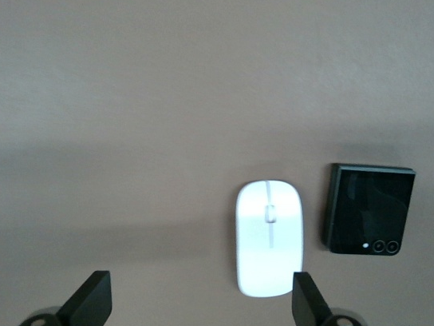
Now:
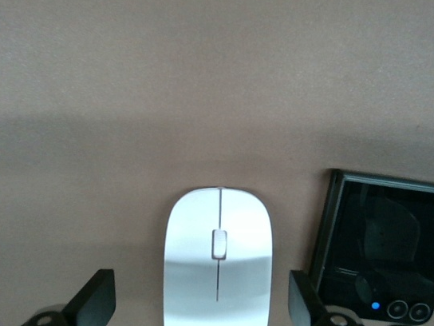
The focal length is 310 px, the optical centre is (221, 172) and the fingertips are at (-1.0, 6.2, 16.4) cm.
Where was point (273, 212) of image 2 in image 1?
[298, 193]
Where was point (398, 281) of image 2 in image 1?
[378, 229]
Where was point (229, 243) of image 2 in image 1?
[276, 212]
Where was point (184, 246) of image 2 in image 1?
[248, 217]
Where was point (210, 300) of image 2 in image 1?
[266, 247]
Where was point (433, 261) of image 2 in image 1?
[397, 215]
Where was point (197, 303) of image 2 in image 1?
[259, 250]
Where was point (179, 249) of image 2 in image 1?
[246, 219]
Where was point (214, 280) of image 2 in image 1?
[268, 235]
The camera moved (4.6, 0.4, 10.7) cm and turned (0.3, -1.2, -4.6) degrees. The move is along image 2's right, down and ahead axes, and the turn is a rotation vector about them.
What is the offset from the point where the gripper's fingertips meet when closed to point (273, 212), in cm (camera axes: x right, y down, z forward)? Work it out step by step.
Match in image 1: (298, 193)
Lens distortion: small
Corrected for the turn = (298, 193) rotated by (-0.3, 1.2, 4.6) degrees = (303, 201)
Parallax in x = 303 - 273 = 30 px
Pixels from centre = 303 - 221 = 82 px
Depth = (focal length * move right - pixels from centre * move ahead) / parallax = (310 * 4.6 - 82 * 10.7) / 30 = (1426 - 877.4) / 30 = 548.6 / 30 = 18.3 cm
Right of the camera = (x - centre x) * depth / focal length = (273 - 221) * 18.3 / 310 = 3.1 cm
Down from the camera = (y - centre y) * depth / focal length = (212 - 172) * 18.3 / 310 = 2.4 cm
Offset = (right, down, depth) - fingertips = (3.1, 2.4, 18.3) - (-1.0, 6.2, 16.4) = (4.1, -3.8, 1.9) cm
Between the fingers? no
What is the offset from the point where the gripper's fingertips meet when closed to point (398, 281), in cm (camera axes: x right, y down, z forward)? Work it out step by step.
Match in image 1: (378, 229)
Lens distortion: small
Corrected for the turn = (378, 229) rotated by (-0.3, 1.2, 4.6) degrees = (381, 244)
Parallax in y = 244 - 281 = -37 px
Pixels from centre = 244 - 172 = 72 px
Depth = (focal length * move down - pixels from centre * move ahead) / parallax = (310 * 0.4 - 72 * 10.7) / (-37) = (124 - 770.4) / (-37) = -646.4 / (-37) = 17.5 cm
Right of the camera = (x - centre x) * depth / focal length = (398 - 221) * 17.5 / 310 = 10.0 cm
Down from the camera = (y - centre y) * depth / focal length = (281 - 172) * 17.5 / 310 = 6.2 cm
Offset = (right, down, depth) - fingertips = (10.0, 6.2, 17.5) - (-1.0, 6.2, 16.4) = (11.0, 0.0, 1.1) cm
Between the fingers? no
